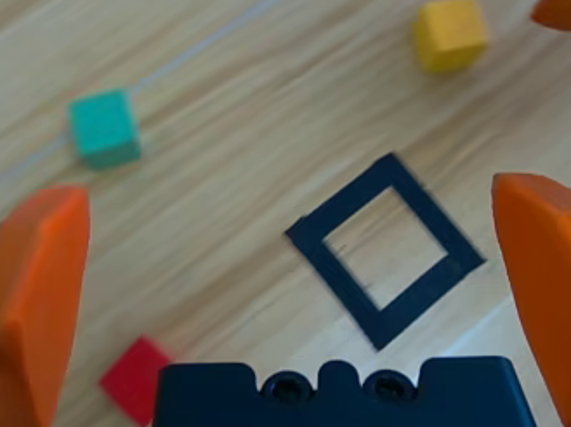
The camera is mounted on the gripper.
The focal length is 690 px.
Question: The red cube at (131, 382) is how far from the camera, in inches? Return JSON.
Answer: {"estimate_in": 16.2}

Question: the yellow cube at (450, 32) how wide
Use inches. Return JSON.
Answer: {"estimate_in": 2.0}

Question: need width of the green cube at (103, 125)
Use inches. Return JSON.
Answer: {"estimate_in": 1.6}

